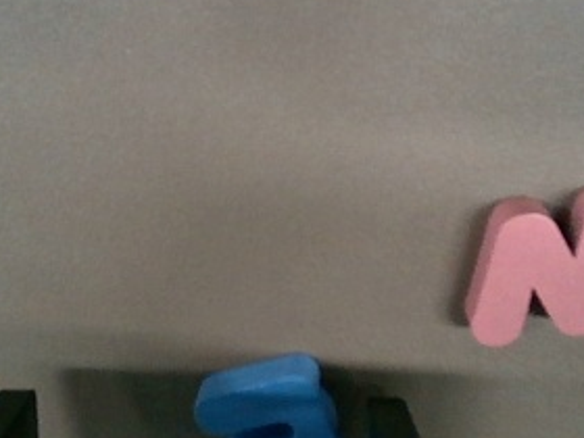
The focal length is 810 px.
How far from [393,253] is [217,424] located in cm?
4.4

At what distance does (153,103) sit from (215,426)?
5.9 centimetres

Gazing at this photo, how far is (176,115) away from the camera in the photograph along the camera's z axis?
137 mm

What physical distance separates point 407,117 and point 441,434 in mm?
64

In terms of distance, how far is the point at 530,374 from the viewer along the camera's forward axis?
153 millimetres

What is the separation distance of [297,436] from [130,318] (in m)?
0.04

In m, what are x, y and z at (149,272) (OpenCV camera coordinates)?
(-0.026, 0.010, 0.150)

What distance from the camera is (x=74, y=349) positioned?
15.7cm

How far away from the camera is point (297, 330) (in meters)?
0.15

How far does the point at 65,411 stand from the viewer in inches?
6.44

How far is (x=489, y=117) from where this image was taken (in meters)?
0.13

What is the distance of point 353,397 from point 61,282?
0.06m

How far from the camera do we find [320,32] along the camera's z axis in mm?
130

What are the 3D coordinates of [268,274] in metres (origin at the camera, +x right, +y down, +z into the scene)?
(-0.005, 0.010, 0.148)

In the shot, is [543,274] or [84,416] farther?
[84,416]

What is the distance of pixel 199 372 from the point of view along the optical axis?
6.21 inches

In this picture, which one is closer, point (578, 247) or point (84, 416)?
point (578, 247)

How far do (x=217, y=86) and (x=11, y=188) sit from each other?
0.04m

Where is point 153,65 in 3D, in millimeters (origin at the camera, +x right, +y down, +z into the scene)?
(-23, -26, 134)

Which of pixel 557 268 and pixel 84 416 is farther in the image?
pixel 84 416

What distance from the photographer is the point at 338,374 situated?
0.510 feet
